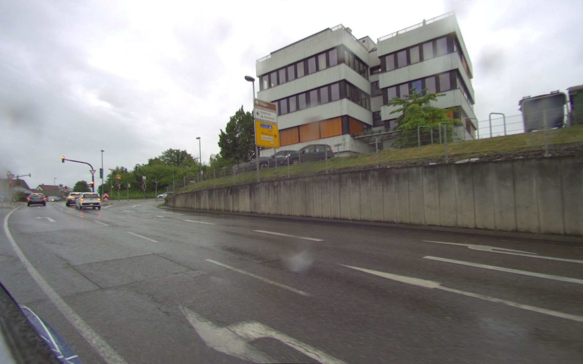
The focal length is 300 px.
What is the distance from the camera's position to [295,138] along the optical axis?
30.4 metres

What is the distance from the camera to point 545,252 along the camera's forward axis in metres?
7.84

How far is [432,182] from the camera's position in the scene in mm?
10012

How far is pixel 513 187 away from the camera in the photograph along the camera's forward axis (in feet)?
27.5

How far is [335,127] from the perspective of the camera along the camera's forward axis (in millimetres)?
27696

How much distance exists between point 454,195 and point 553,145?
287 centimetres

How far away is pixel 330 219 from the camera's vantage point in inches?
511

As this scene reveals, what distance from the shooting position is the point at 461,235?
8.80m

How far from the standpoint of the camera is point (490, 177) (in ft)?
28.8

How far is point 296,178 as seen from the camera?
15.2 metres

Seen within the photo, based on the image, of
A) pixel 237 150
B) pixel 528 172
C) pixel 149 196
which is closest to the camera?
pixel 528 172

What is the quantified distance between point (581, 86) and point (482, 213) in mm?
5245

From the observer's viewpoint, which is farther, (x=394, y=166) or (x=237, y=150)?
(x=237, y=150)

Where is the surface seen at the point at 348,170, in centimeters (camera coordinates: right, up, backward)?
(264, 46, -1307)

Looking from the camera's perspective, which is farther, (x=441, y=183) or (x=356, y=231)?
(x=356, y=231)

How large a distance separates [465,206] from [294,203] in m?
7.50

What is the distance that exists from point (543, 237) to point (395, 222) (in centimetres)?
413

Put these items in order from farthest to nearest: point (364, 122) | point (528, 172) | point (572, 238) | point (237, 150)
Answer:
1. point (237, 150)
2. point (364, 122)
3. point (528, 172)
4. point (572, 238)

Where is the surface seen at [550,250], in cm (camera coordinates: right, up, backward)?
(670, -172, -769)

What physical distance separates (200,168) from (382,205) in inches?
2818

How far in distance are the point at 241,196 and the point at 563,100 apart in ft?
48.3

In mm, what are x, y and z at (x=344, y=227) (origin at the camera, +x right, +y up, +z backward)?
(2306, -1826, -12075)
